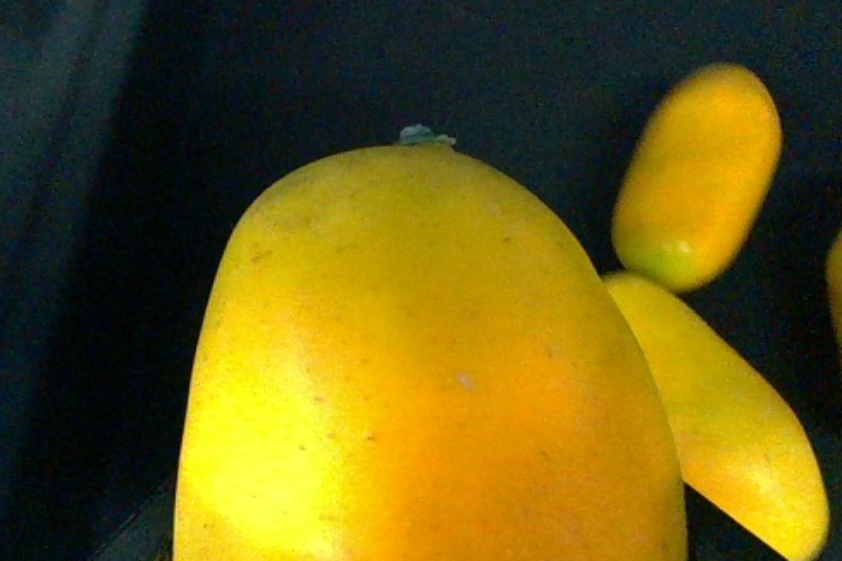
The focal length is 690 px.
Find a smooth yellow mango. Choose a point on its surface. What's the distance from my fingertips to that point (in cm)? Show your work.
Where the fingertips would meet: pixel (397, 471), depth ≈ 10.0 cm
Smooth yellow mango: pixel (429, 448), depth ≈ 6.4 cm
Forward = object depth - fingertip depth = 6.4 - 10.0 = -3.6 cm
Right of the fingertips ≈ 0.0 cm
Down from the fingertips ≈ -1.0 cm
Total distance = √(forward² + right² + down²) = √((-3.6)² + 0.0² + (-1.0)²) = 3.7 cm
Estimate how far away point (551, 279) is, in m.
0.07
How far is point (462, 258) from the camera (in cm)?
7.1
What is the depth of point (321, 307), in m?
0.07
